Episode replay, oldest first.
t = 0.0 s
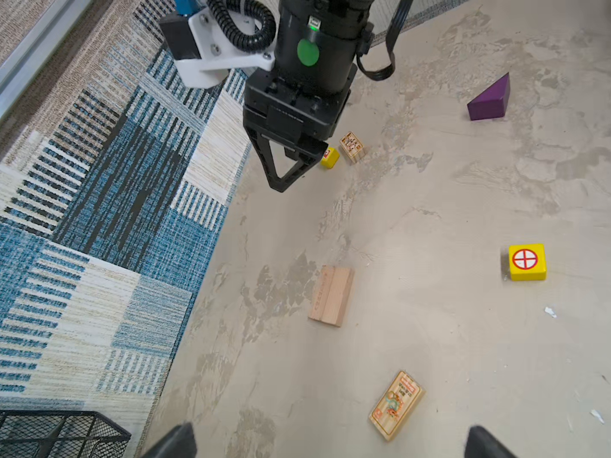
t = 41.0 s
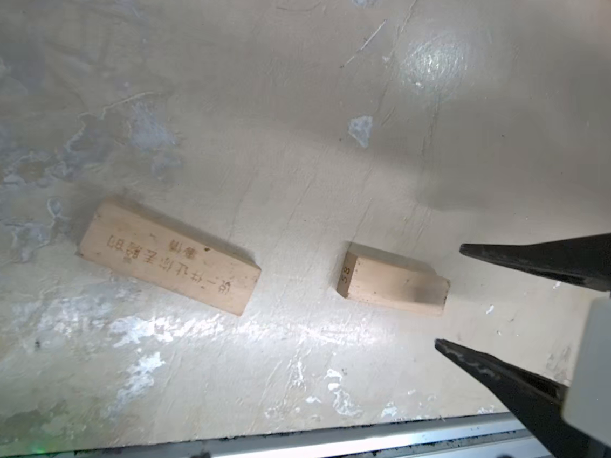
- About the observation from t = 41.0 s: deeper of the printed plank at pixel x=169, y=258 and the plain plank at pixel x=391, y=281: plain plank
